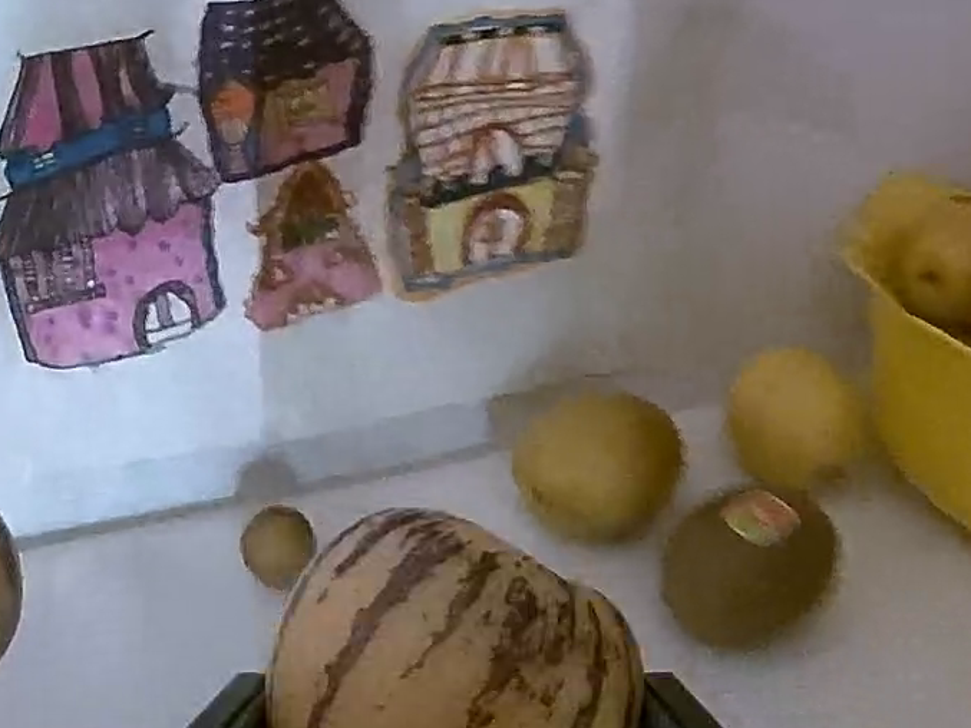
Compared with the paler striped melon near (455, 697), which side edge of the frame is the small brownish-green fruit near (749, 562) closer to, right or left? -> Right.
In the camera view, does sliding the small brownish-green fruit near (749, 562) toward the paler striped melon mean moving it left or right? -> Left.
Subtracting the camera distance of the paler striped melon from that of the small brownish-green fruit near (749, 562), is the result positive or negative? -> Positive.
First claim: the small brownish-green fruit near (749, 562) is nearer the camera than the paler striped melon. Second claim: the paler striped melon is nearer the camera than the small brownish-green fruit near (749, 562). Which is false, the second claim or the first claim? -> The first claim.
